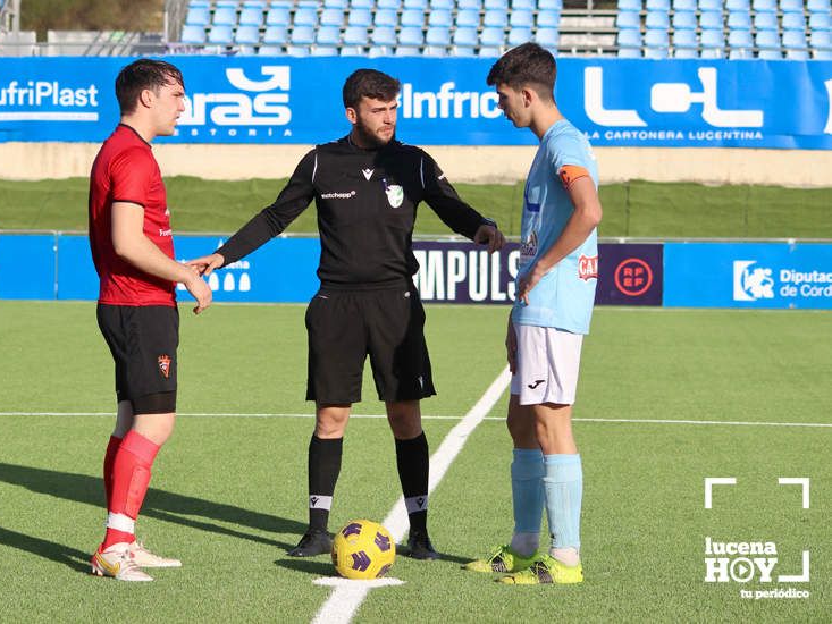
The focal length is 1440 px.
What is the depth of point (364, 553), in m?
5.727
